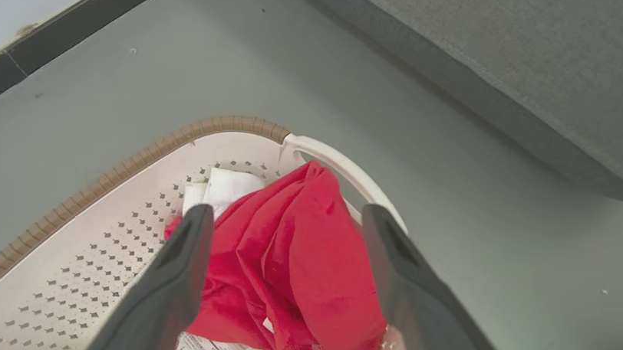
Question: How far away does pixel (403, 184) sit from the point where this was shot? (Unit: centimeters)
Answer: 44.9 centimeters

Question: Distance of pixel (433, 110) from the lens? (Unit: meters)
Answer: 0.490 meters

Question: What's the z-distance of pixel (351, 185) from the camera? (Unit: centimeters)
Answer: 26.1 centimeters

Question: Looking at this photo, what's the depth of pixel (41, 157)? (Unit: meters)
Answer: 0.415 meters

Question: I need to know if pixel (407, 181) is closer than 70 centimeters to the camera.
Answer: yes

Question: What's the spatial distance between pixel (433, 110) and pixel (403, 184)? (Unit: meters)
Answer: 0.113 meters

